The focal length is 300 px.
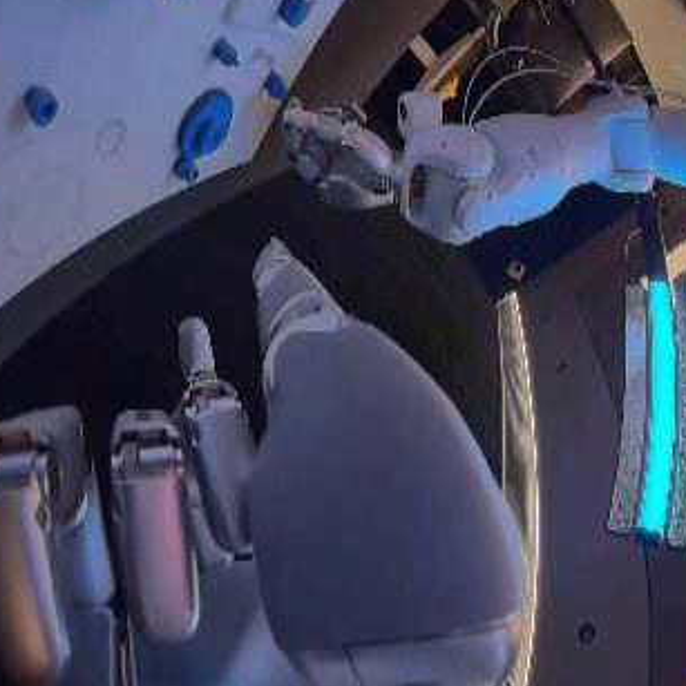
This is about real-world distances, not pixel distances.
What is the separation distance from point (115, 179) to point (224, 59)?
0.117m

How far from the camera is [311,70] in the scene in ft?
1.138

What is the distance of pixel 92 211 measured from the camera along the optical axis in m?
0.181

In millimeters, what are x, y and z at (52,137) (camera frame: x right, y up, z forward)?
(-160, 105, 107)

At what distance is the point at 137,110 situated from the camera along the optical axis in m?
0.159

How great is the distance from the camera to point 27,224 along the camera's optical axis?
0.122 meters

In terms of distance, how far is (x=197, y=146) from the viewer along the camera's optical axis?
0.238m

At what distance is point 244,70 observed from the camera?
23.4cm

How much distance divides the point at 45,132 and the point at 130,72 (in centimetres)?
6.1

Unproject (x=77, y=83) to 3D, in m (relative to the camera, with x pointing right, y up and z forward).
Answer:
(-0.137, 0.123, 0.101)

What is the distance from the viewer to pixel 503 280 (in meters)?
2.669

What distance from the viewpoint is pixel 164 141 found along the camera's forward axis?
21.1 centimetres

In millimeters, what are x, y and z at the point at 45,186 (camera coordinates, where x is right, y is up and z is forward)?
(-182, 89, 122)

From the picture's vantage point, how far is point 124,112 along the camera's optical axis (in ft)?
0.490
